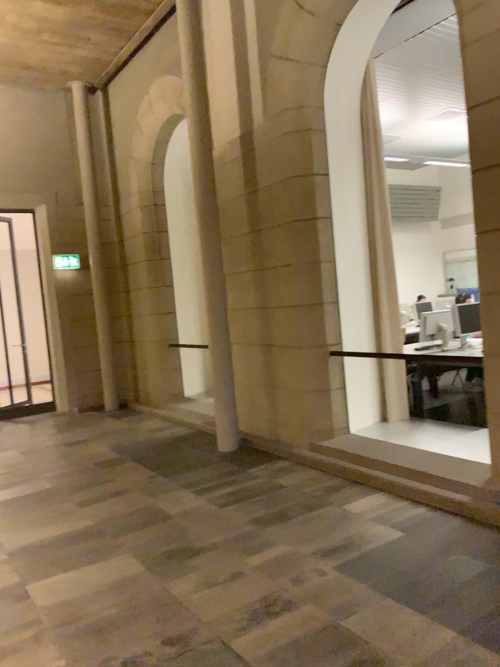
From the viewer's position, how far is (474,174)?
3.51 m

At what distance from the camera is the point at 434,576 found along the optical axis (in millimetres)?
2762

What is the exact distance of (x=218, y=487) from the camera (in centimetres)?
436

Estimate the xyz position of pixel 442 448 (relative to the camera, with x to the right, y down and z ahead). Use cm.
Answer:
(152, 95, 435)

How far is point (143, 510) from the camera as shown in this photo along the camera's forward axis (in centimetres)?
398

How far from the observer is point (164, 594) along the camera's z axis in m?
2.81

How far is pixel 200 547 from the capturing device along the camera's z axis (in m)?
3.31

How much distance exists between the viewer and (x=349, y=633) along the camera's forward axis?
7.75 feet

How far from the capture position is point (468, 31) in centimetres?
341

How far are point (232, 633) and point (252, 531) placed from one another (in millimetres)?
1051

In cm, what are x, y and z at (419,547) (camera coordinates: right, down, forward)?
(94, 122, 308)

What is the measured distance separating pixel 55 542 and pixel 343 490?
203 cm

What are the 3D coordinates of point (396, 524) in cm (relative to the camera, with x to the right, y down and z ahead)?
(90, 121, 342)

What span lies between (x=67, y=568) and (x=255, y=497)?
1.41 metres

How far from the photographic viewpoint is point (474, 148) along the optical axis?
3.50 m
